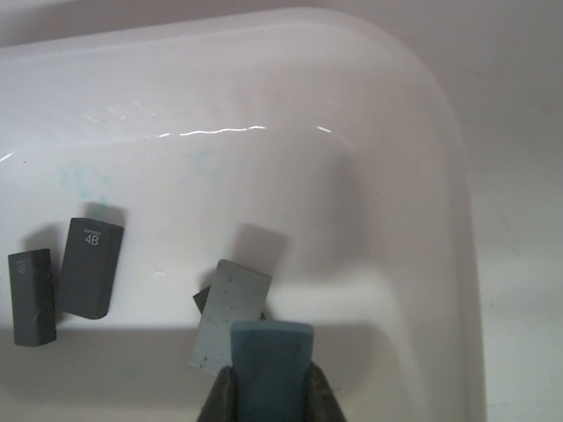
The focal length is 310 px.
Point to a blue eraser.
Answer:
(271, 346)

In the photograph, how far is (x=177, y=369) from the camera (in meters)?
0.159

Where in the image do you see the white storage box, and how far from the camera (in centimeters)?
(157, 87), 12.4 centimeters

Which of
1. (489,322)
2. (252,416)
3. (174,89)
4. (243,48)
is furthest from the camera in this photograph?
(489,322)

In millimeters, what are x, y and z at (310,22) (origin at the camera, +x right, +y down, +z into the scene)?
(9, -54, 96)

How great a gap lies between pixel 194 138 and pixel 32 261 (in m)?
0.101

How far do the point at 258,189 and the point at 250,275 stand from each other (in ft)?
0.135

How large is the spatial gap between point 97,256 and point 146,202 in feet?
0.113

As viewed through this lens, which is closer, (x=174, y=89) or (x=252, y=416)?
(x=252, y=416)

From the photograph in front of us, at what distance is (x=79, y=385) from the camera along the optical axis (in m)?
0.164

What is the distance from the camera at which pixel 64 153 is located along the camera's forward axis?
0.545ft

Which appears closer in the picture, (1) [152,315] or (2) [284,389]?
(2) [284,389]

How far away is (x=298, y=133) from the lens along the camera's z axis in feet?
0.505

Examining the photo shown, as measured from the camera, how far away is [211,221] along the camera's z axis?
15.9 cm

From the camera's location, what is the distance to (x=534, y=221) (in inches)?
5.90

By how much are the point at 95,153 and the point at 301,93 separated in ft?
0.380

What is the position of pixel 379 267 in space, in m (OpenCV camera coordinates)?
(0.046, 0.025, 0.152)

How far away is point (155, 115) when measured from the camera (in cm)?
14.4

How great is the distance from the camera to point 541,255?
0.149 m
